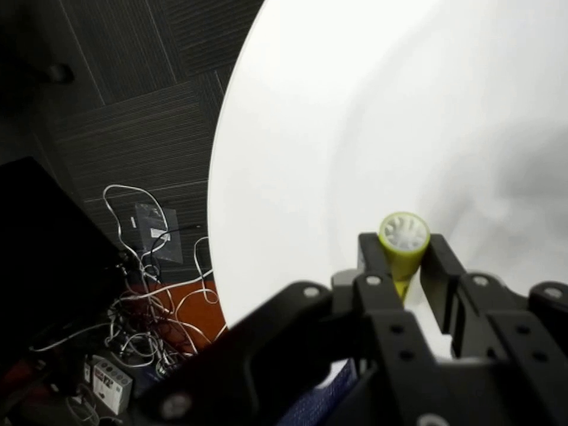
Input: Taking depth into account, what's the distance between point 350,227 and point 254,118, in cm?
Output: 9.2 cm
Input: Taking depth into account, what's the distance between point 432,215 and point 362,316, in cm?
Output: 16.0 cm
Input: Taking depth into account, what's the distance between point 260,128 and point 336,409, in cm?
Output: 21.4 cm
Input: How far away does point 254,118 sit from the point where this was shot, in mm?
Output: The depth is 275 mm.
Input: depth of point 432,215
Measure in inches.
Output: Estimated at 9.7 in.
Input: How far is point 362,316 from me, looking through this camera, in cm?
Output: Depth: 10.4 cm.
